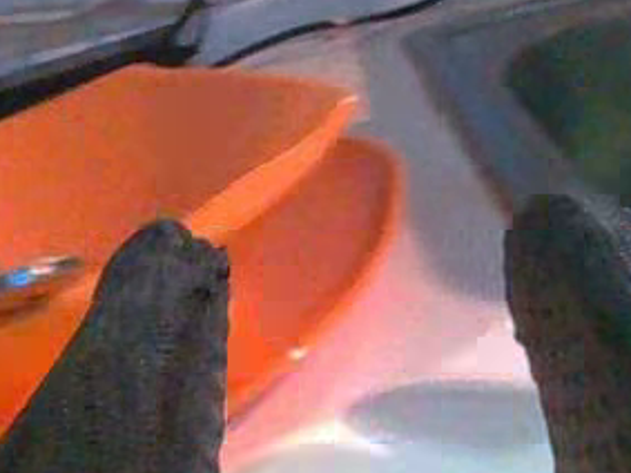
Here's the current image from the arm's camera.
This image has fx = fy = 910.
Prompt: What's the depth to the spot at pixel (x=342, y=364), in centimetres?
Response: 24.7cm from the camera.

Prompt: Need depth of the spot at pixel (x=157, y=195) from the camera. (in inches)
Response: The spot at pixel (x=157, y=195) sits about 12.4in away.

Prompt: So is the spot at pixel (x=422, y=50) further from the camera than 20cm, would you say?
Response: Yes

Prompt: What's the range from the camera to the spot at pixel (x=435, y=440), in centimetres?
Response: 21.2cm.

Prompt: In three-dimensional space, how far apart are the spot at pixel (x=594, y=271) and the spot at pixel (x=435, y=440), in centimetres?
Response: 13.6cm

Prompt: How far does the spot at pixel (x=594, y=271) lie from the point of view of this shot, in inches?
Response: It's roughly 3.3in from the lens.

